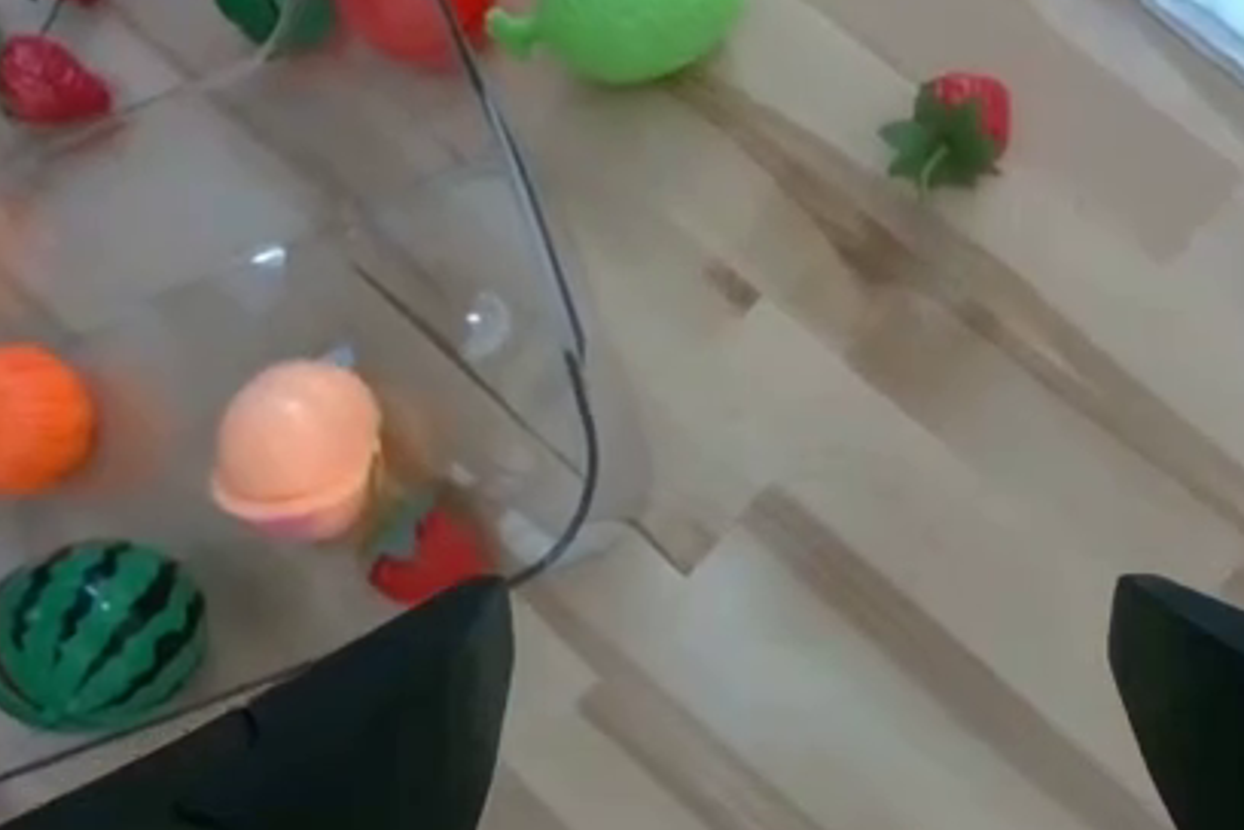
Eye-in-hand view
[INFO] the strawberry at (x=949, y=144) span across: 3.8 cm.
[INFO] the strawberry at (x=949, y=144) range from camera: 31.0 cm.
[INFO] the green fruit at (x=89, y=645) depth estimate: 29.3 cm.
